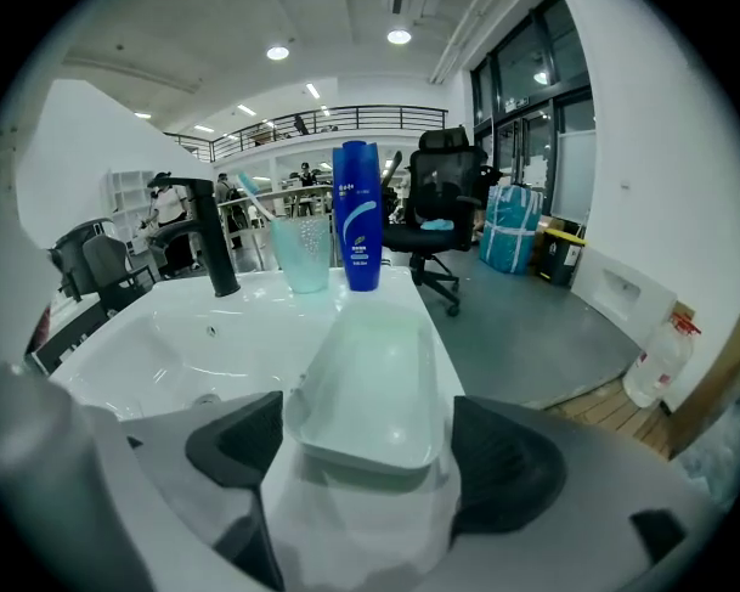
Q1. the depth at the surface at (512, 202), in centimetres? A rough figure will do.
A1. ~139 cm.

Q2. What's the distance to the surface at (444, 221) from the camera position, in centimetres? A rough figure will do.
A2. ~100 cm.

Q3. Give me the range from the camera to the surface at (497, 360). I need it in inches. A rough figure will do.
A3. ~29 in.

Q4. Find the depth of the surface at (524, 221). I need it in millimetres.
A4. ~1407 mm.

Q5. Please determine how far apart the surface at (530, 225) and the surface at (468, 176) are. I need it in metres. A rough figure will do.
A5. ~1.08 m.

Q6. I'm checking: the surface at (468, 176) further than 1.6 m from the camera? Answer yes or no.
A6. No.

